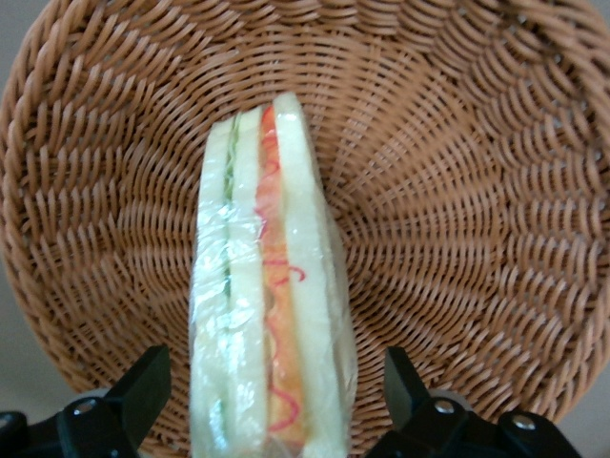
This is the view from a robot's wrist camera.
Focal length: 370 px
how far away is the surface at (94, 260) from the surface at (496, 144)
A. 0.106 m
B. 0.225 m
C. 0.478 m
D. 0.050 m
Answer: B.
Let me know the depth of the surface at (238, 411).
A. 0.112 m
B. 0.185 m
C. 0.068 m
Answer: A.
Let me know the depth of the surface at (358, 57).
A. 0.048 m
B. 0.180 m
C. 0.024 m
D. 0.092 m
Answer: B.
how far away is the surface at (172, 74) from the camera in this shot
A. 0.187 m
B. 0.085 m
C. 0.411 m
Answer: A.
